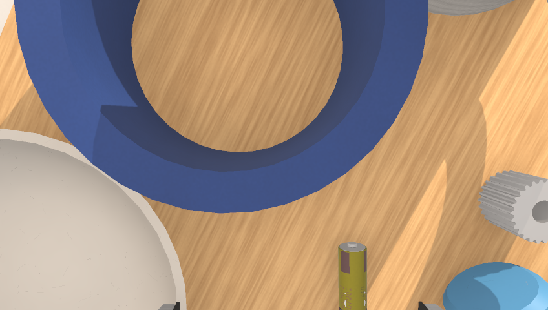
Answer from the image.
- The bowl at 77,234 is how far from the camera?
A. 139mm
B. 410mm
C. 238mm
D. 705mm
- A
- How far are the battery at 352,276 and the bowl at 77,234 from each other?
A. 12mm
B. 101mm
C. 49mm
D. 24mm
- B
- What distance separates the gear at 516,205 from the point at 450,197? No need to be exact.
- 23mm
- Estimate the camera's range to the battery at 352,276.
A. 238mm
B. 415mm
C. 137mm
- C
- Estimate the distance between the camera and the point at 474,270.
A. 94mm
B. 63mm
C. 143mm
- C
- Camera distance of the gear at 516,205?
A. 126mm
B. 274mm
C. 594mm
D. 58mm
- A
- If I drew a straight line from the point at 234,230 to the point at 474,270, how long would it be?
A. 130mm
B. 91mm
C. 185mm
- B
- Next, the distance between the point at 28,190 and the point at 376,202.
A. 60mm
B. 126mm
- B
